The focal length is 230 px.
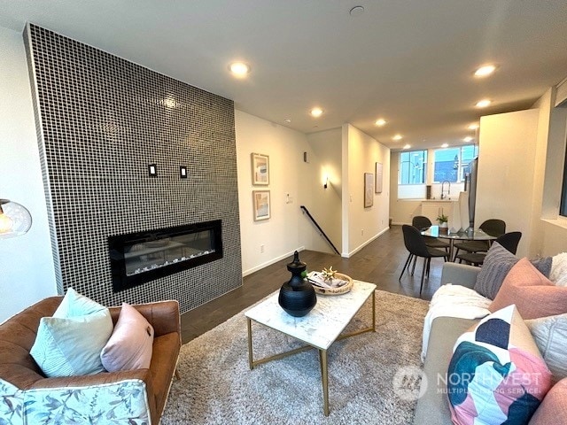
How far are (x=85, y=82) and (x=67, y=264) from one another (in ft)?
4.73

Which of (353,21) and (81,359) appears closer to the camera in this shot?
(81,359)

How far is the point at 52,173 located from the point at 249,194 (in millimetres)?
2296

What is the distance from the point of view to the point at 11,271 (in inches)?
67.8

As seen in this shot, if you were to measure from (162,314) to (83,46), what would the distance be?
216 cm

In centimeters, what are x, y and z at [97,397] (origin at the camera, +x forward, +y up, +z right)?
(91, -72, -72)

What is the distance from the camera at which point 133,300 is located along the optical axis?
220cm

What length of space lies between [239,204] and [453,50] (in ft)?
9.48

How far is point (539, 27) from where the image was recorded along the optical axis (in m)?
1.71

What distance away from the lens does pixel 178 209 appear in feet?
8.29

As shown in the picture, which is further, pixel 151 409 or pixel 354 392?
pixel 354 392

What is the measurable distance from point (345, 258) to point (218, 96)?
3.42 meters

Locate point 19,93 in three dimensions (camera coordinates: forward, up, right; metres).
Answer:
(1.74, 0.89, -1.97)

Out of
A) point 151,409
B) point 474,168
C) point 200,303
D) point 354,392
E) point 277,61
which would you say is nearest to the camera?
point 151,409

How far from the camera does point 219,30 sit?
1.70m

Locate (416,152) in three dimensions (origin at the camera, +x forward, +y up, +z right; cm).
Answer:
(773, 198, 442)

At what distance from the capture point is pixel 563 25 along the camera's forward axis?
1693 mm

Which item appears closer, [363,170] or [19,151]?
[19,151]

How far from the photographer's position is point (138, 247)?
227 cm

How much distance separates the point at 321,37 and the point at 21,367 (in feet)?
8.33

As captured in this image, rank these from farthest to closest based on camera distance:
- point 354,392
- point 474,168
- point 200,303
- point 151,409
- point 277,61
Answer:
point 474,168, point 200,303, point 277,61, point 354,392, point 151,409

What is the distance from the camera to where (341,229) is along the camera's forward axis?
5004mm

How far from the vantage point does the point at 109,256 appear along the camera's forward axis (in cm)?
203
